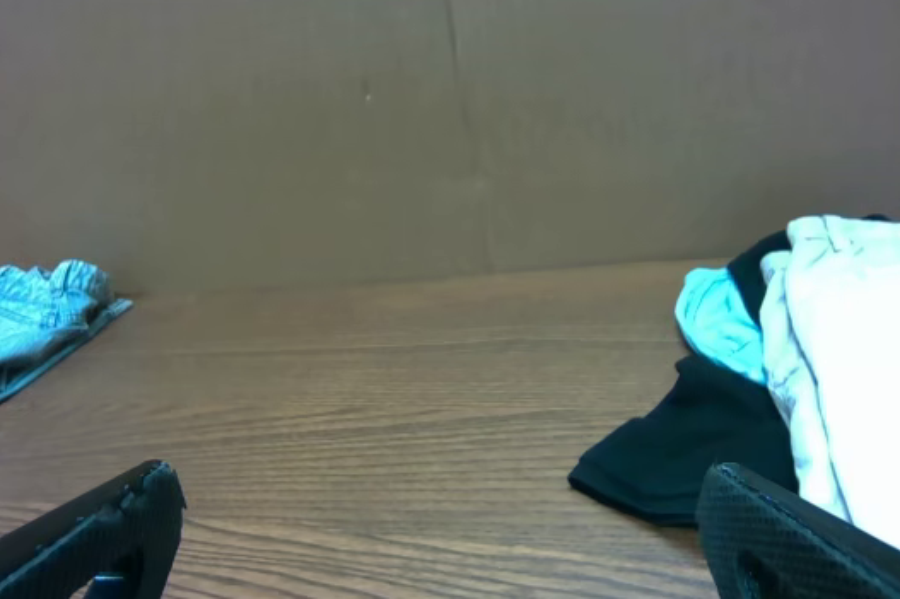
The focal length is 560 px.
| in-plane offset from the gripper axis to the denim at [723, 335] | 8.4 inches to the right; 5.2 inches down |
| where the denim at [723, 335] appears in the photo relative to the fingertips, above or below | above |
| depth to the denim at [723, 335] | 16.4 inches |
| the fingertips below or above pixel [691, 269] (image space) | below |
